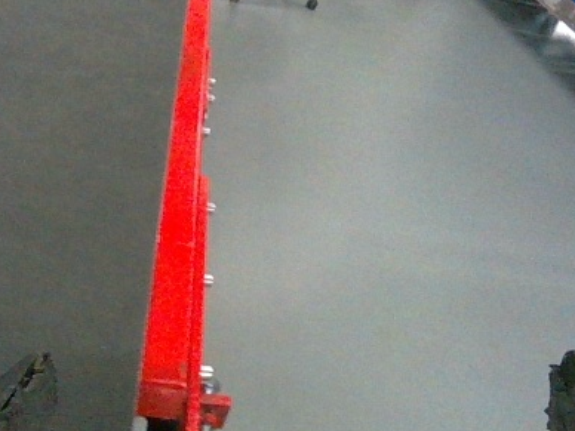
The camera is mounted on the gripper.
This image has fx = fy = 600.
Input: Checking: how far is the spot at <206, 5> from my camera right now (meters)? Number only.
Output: 0.837
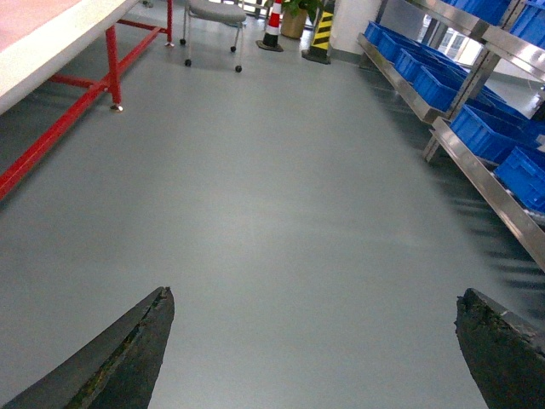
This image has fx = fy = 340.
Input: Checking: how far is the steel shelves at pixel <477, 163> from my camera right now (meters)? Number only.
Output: 1.838
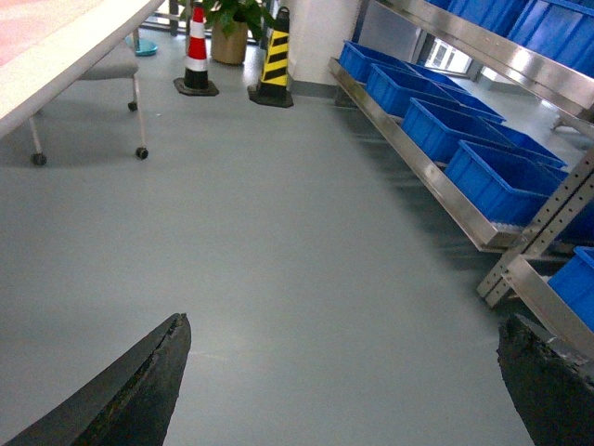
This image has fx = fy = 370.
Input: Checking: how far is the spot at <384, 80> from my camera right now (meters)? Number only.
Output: 2.158
